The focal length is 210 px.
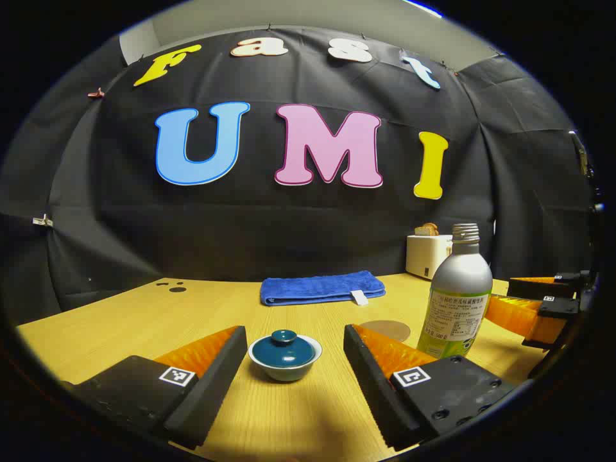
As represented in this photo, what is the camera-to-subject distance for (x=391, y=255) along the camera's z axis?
72.2 cm

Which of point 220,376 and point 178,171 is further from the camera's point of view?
point 178,171

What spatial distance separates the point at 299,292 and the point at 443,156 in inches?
30.73

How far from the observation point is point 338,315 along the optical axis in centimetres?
38.6

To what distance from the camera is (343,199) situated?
2.122ft

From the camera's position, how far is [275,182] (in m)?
0.60

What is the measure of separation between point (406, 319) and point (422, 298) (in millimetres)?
143

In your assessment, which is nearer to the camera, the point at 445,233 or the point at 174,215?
the point at 174,215

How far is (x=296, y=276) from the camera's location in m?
0.67

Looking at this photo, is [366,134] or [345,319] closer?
[345,319]

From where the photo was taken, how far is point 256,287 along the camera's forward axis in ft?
2.00

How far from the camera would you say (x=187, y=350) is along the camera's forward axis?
3.37 inches

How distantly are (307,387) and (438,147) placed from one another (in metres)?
0.90

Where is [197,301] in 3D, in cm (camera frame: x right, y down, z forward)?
(-27.4, 20.2, 43.3)

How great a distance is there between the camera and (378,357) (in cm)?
8.9

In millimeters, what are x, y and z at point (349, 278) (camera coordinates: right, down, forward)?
(128, 163, 605)

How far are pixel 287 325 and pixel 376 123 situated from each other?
0.74 meters
